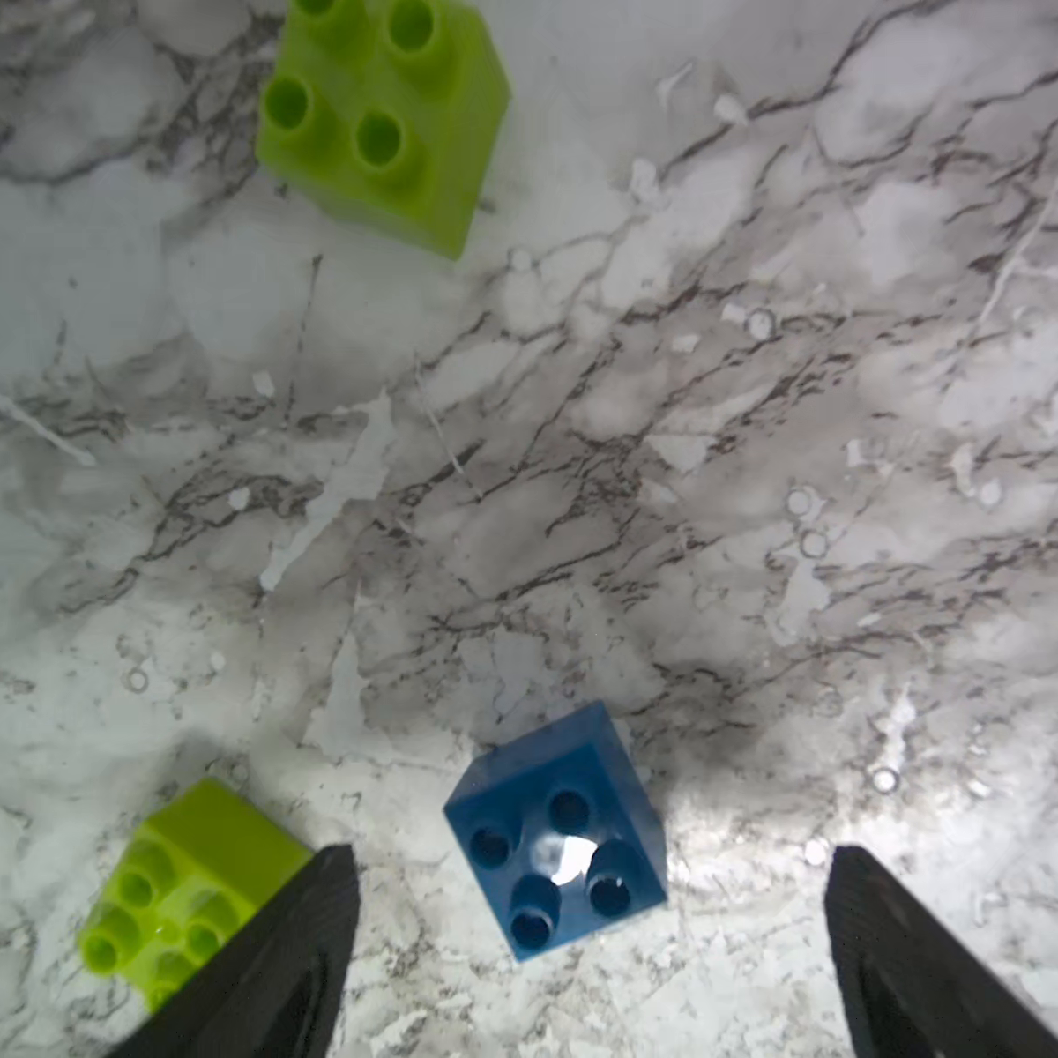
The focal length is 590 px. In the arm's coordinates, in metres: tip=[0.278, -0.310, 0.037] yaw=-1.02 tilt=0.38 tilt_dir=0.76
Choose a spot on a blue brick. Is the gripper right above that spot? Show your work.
Blue brick: pixel (554, 830)
Spot straight below the gripper: (583, 856)
Offset right in the image ≈ -0.005 m
Offset up in the image ≈ 0.004 m
Image right, in the arm's axes = (cos(yaw), sin(yaw)) = (cos(-1.02), sin(-1.02)) = (0.523, -0.852)
Image up, in the arm's axes = (-sin(yaw), cos(yaw)) = (0.852, 0.523)
Move = offset right × image right + offset up × image up = -0.005 × (0.523, -0.852) + 0.004 × (0.852, 0.523) = (0.001, 0.006) m
Goal = tip + move = (0.278, -0.310) + (0.001, 0.006) = (0.279, -0.304) m
Distance to move = √(0.001² + 0.006²) = 0.006 m
Lined up (within 0.02 m)? 0.006 < 0.02, so yes
